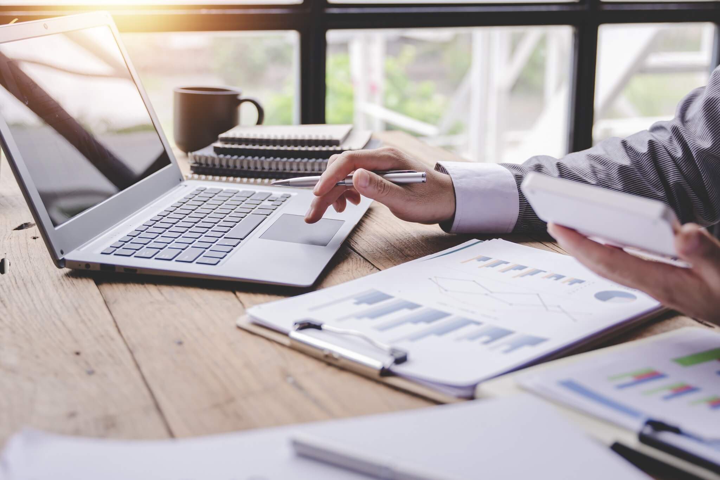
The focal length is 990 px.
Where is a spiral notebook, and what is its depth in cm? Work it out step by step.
Location: (288, 134)
Endpoints: (219, 136), (348, 134)
Apparent size = sqrt((348 - 219)^2 + (136 - 134)^2) = 129 px
Actual size: about 14.6 cm
Distance = focal length * actual size / apparent size = 990 * 14.6 / 129 = 112.0 cm
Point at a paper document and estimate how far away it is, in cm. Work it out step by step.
Location: (469, 312)
Endpoints: (253, 320), (656, 303)
Apparent size = sqrt((656 - 253)^2 + (320 - 303)^2) = 403 px
Actual size: about 29.1 cm
Distance = focal length * actual size / apparent size = 990 * 29.1 / 403 = 71.5 cm
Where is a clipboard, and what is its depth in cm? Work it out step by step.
Location: (346, 362)
Endpoints: (237, 321), (462, 401)
Apparent size = sqrt((462 - 237)^2 + (401 - 321)^2) = 239 px
Actual size: about 16.0 cm
Distance = focal length * actual size / apparent size = 990 * 16.0 / 239 = 66.3 cm
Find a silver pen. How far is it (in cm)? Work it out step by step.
Location: (348, 181)
Endpoints: (271, 183), (424, 176)
Apparent size = sqrt((424 - 271)^2 + (183 - 176)^2) = 153 px
Actual size: about 13.6 cm
Distance = focal length * actual size / apparent size = 990 * 13.6 / 153 = 88.0 cm
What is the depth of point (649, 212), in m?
0.600
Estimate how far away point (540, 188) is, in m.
0.638
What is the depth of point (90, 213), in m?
0.834
